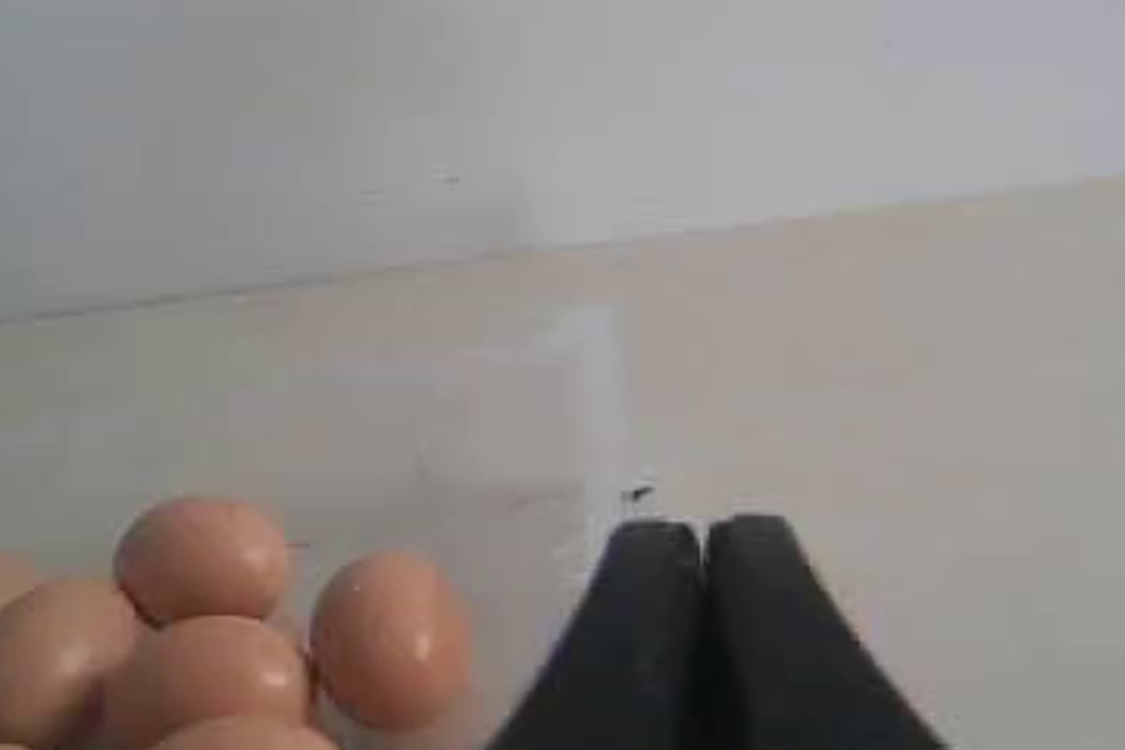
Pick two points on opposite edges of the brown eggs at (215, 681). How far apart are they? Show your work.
Real size ~ 5.6 cm
Endpoints: (102, 717), (299, 655)
Size in the image = sqrt((299 - 102)**2 + (717 - 655)**2) = 207 px
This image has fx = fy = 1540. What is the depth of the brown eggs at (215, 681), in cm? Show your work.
Distance = focal length * real size / size in the image = 1540 * 5.6 / 207 = 41.7 cm
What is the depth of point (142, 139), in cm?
69.4
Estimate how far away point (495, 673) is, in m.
0.450
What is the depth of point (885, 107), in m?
0.695
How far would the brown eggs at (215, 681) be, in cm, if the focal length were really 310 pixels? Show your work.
Distance = focal length * real size / size in the image = 310 * 5.6 / 207 = 8.4 cm
